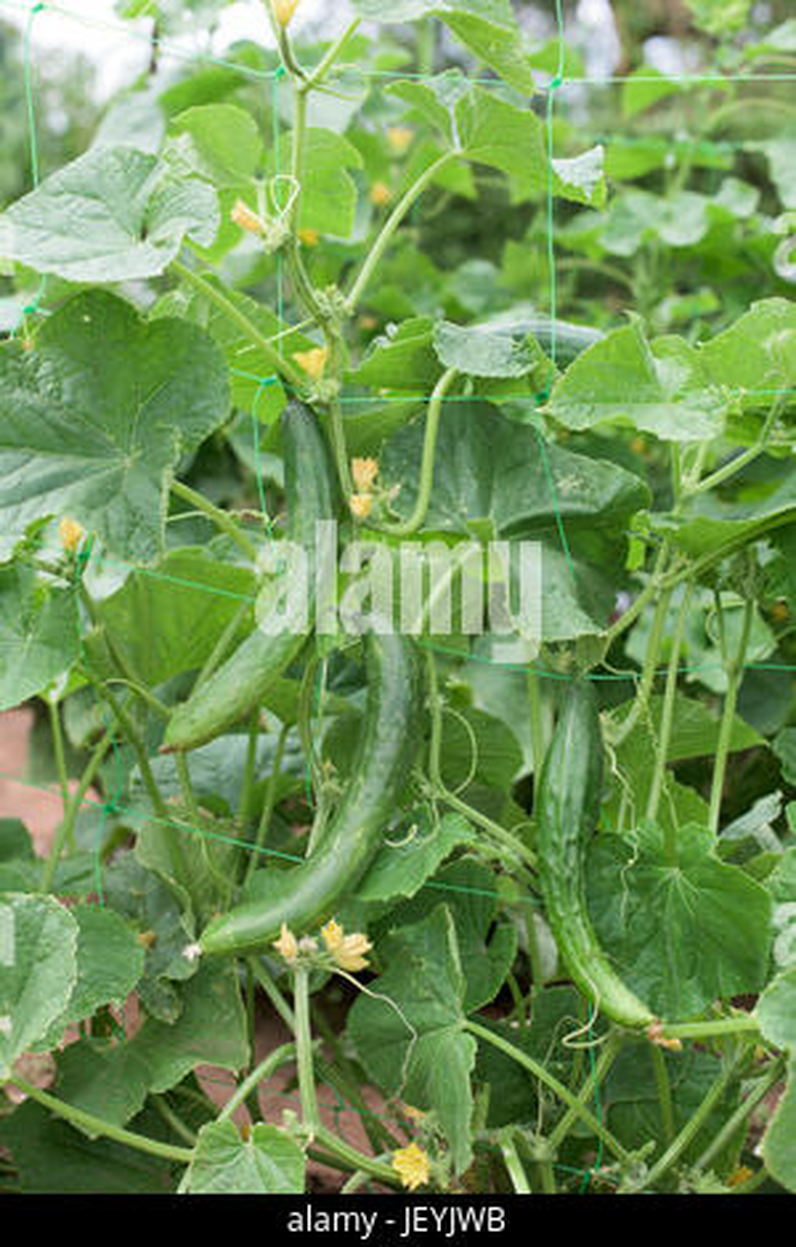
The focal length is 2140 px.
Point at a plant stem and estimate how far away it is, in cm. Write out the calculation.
Pixel: (667, 712)
Edge pixels: (669, 855), (688, 585)
Apparent span = sqrt((688 - 669)^2 + (855 - 585)^2) = 271 px
Real span ≈ 18.8 cm
Depth = focal length * real span / apparent span = 2140 * 18.8 / 271 = 148.5 cm
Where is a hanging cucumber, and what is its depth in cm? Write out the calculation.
Pixel: (571, 855)
Edge pixels: (571, 688), (600, 1012)
Apparent span = sqrt((600 - 571)^2 + (1012 - 688)^2) = 325 px
Real span ≈ 21.6 cm
Depth = focal length * real span / apparent span = 2140 * 21.6 / 325 = 142.2 cm
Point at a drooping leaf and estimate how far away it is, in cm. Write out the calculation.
Pixel: (176, 611)
Edge pixels: (118, 651), (245, 569)
Apparent span = sqrt((245 - 118)^2 + (651 - 569)^2) = 151 px
Real span ≈ 11.5 cm
Depth = focal length * real span / apparent span = 2140 * 11.5 / 151 = 163.0 cm
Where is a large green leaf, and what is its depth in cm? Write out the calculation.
Pixel: (420, 1028)
Edge pixels: (407, 927), (457, 1171)
Apparent span = sqrt((457 - 407)^2 + (1171 - 927)^2) = 249 px
Real span ≈ 17.1 cm
Depth = focal length * real span / apparent span = 2140 * 17.1 / 249 = 147.0 cm
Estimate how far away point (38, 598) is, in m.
1.470
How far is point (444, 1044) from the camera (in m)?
1.437
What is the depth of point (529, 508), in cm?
149.1
